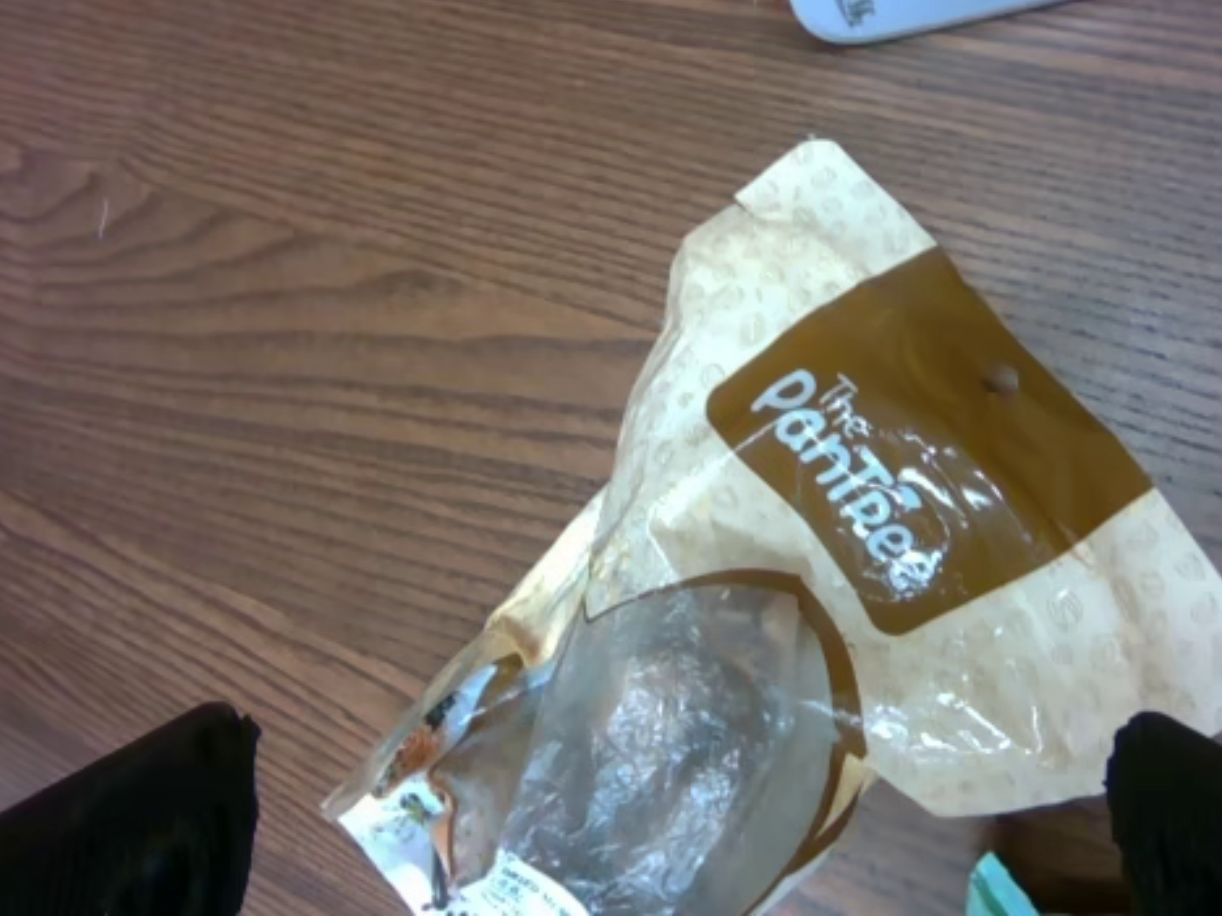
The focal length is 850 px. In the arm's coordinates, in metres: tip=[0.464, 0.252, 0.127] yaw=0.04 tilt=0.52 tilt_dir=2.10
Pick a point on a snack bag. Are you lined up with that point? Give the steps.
Snack bag: pixel (877, 584)
Where the gripper would land: (813, 620)
Gap right in the picture: about 0.012 m
Gap up in the picture: about 0.009 m
Picture right, in the arm's axes = (cos(yaw), sin(yaw)) = (cos(0.04), sin(0.04)) = (0.999, 0.040)
Picture up, in the arm's axes = (-sin(yaw), cos(yaw)) = (-0.040, 0.999)
Move = gap right * picture right + gap up * picture up = 0.012 * (0.999, 0.040) + 0.009 * (-0.040, 0.999) = (0.012, 0.009) m
New position = tip + move = (0.464, 0.252) + (0.012, 0.009) = (0.476, 0.261) m
Length of the move = sqrt(0.012^2 + 0.009^2) = 0.015 m
Lined up (within 0.02 m)? 0.015 < 0.02, so yes
